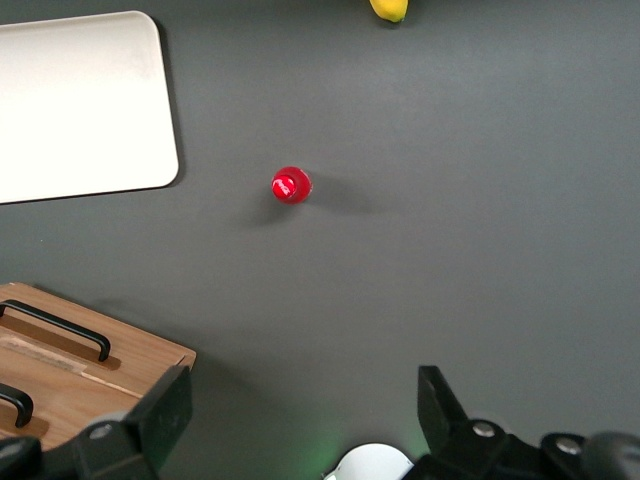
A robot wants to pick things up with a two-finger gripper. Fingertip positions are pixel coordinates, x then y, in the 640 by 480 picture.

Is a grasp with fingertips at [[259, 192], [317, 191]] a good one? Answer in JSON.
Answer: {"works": true}

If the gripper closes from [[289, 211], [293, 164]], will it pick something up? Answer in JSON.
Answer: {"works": true}

